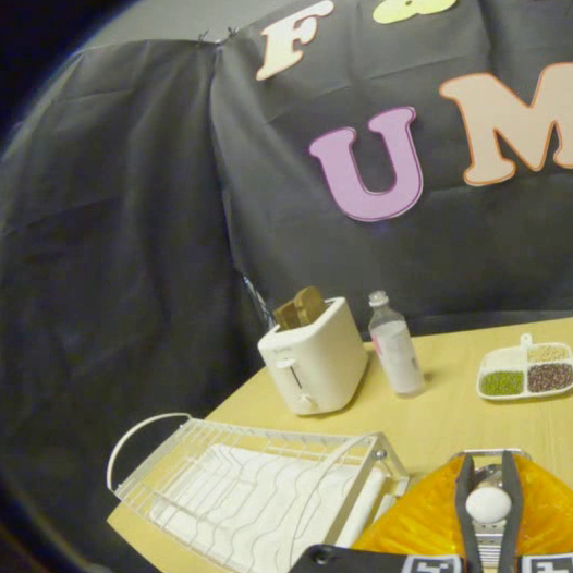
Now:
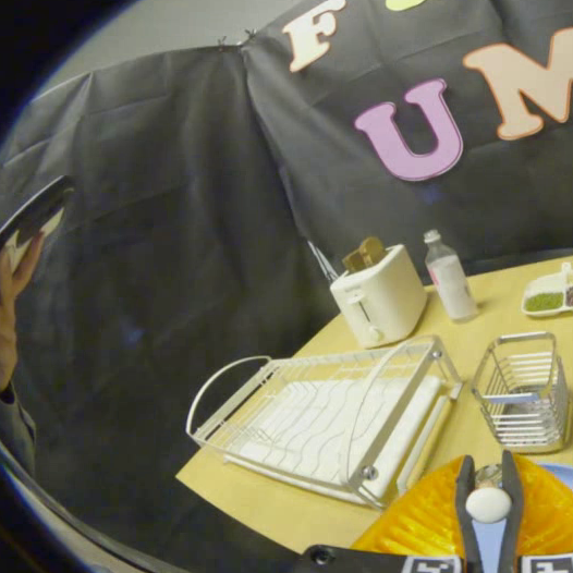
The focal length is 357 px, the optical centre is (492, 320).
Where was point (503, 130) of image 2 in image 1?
[470, 173]
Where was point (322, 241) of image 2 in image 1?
[258, 278]
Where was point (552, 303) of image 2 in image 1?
[512, 385]
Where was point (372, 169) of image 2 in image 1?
[320, 202]
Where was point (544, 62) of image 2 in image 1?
[527, 99]
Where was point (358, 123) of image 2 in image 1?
[313, 148]
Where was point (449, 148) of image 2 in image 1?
[407, 188]
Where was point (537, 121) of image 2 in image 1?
[509, 167]
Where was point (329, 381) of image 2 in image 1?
[259, 454]
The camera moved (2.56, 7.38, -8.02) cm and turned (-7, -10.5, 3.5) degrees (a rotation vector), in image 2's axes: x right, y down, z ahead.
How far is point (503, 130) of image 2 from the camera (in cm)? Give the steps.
Match in image 1: (470, 173)
Lens distortion: too large to triangulate
Depth by eye ≈ 74.3 cm
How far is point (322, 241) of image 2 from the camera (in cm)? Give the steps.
Match in image 1: (258, 278)
Lens distortion: too large to triangulate
Depth by eye ≈ 105.0 cm
